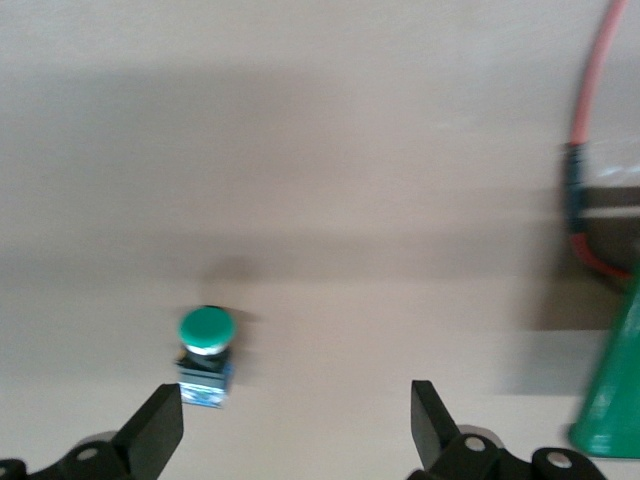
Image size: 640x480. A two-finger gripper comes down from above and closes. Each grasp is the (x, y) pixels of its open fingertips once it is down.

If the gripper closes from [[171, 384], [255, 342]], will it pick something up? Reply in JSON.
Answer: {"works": true}

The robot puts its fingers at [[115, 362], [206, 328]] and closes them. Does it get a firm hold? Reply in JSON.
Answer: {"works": false, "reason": "finger_hits_object"}

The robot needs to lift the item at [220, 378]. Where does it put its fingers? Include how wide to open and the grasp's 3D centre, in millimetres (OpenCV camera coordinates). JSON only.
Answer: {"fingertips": [[170, 345], [244, 355]], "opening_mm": 58, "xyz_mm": [-90, 83, 303]}

